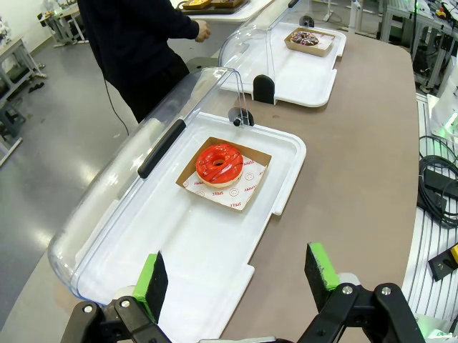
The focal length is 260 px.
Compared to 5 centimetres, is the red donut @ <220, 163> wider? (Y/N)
Y
